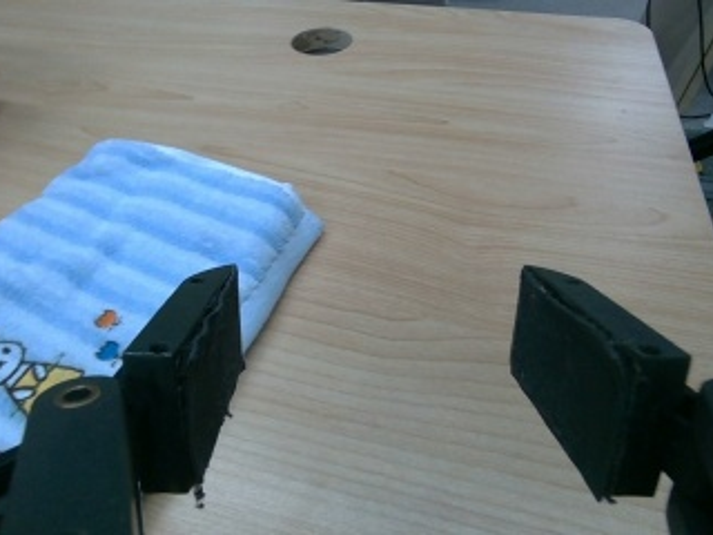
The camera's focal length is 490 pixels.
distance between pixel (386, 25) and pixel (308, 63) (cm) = 9
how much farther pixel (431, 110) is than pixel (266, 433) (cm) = 14
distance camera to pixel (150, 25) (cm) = 42
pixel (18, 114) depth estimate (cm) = 32
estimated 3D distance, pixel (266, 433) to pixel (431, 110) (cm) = 23
